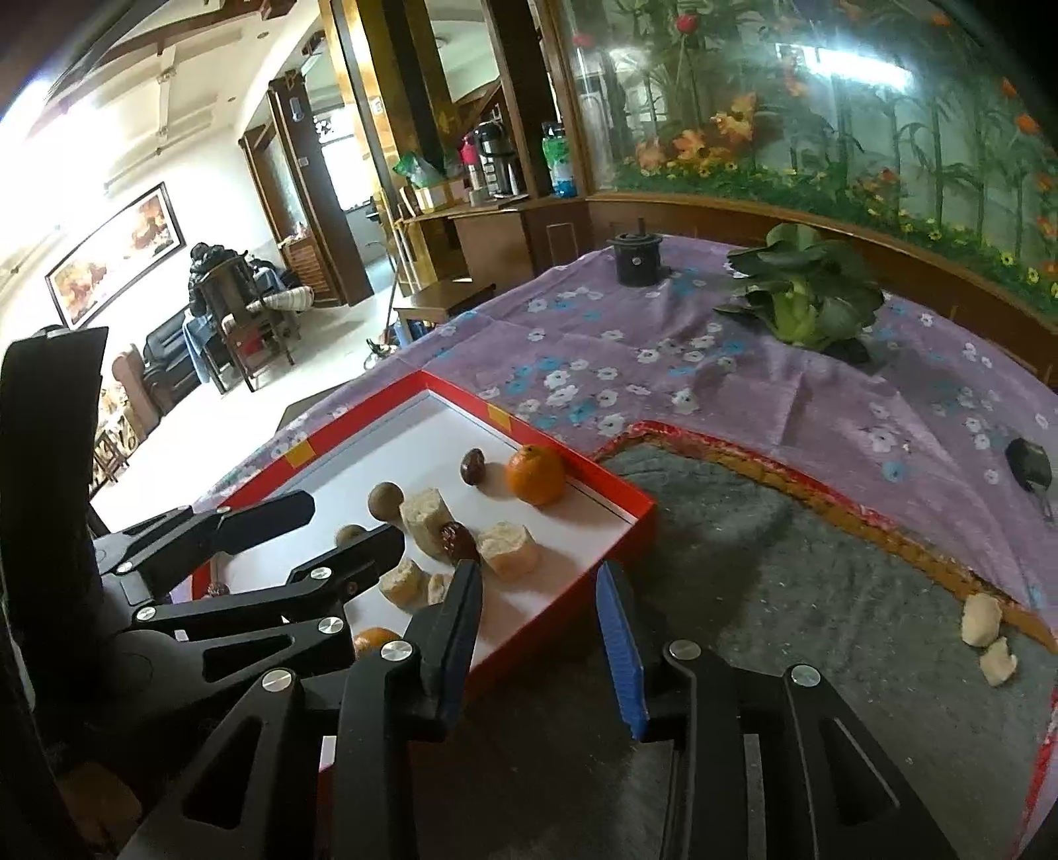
Prompt: the orange at 534,470 how wide
Report lengths in mm. A rough figure will do.
Response: 32

Prompt: The orange at 534,470 is how far from the pale chunk at 402,583, in mm? A rough figure will do.
Response: 92

